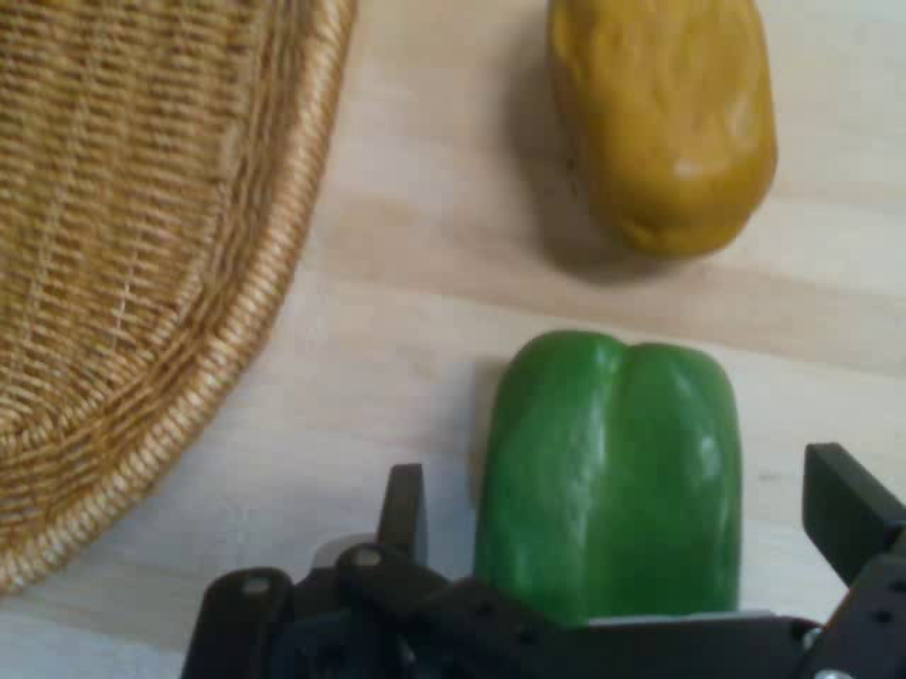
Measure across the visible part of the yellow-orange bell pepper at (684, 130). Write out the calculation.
Actual size ~ 5.3 cm
Edge pixels: (565, 130), (775, 130)
Size in the image = 775 - 565 = 210 px
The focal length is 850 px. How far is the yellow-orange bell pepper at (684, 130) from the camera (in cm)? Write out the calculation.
Distance = focal length * actual size / size in the image = 850 * 5.3 / 210 = 21.5 cm
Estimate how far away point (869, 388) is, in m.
0.252
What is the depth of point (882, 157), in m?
0.261
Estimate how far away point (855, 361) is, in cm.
25.3
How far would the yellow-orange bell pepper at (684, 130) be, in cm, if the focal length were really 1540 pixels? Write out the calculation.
Distance = focal length * actual size / size in the image = 1540 * 5.3 / 210 = 38.9 cm
